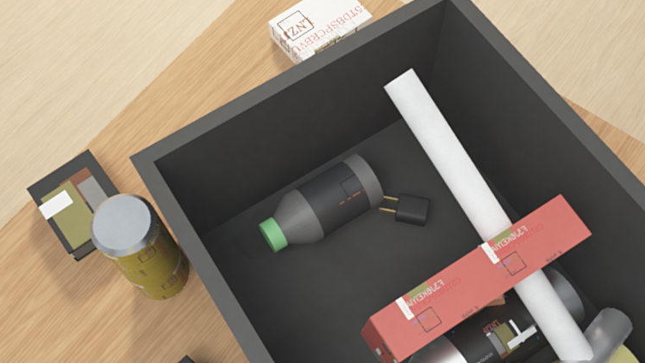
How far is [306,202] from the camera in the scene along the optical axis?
62.4 centimetres

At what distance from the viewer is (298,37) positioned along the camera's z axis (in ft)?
2.419

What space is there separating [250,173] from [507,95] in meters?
0.231

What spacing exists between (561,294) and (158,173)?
1.115ft

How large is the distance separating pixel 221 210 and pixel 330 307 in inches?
5.35

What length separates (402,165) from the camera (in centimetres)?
69.6

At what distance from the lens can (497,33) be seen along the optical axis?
55.7 centimetres

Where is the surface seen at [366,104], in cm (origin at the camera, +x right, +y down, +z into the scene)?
(4.0, -7.1, 64.6)

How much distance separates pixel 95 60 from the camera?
1523mm

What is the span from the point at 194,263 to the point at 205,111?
11.18 inches

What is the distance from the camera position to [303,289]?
0.645 metres

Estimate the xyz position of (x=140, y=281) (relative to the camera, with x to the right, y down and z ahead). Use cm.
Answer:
(-15.4, 8.5, 58.8)

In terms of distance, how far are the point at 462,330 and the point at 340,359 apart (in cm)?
11.4

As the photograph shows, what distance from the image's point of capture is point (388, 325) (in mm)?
477

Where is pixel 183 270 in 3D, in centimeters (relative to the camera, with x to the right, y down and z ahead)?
(-12.7, 8.2, 63.2)

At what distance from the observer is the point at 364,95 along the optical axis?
629 millimetres

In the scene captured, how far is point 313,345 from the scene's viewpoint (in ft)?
2.043
